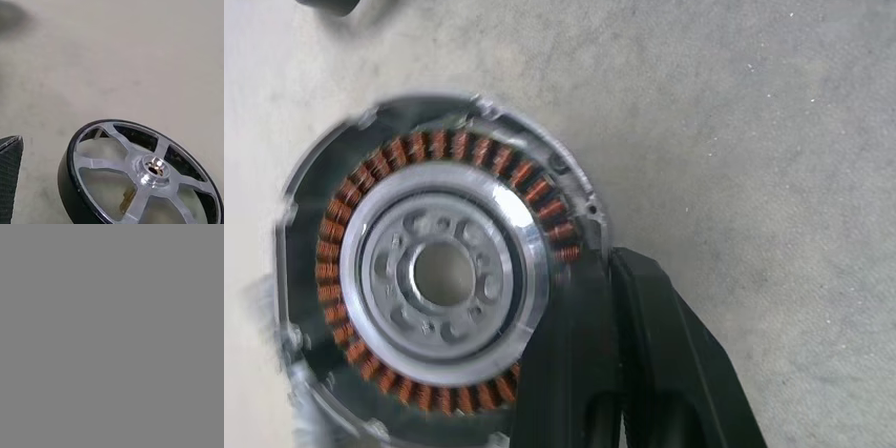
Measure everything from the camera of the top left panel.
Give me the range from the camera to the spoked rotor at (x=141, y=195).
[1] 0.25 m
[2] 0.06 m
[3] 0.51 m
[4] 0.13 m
4
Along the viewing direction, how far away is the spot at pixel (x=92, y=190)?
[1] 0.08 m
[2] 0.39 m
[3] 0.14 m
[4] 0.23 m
3
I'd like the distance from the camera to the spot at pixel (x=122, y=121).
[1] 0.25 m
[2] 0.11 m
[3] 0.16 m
3
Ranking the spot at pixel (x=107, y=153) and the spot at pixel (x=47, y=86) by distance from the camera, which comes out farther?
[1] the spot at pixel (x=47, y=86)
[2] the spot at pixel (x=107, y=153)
1
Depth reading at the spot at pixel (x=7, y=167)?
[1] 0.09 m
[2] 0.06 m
1
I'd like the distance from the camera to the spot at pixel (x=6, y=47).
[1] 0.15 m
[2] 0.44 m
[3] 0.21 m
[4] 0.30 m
3
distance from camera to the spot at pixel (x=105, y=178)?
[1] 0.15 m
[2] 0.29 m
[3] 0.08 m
1
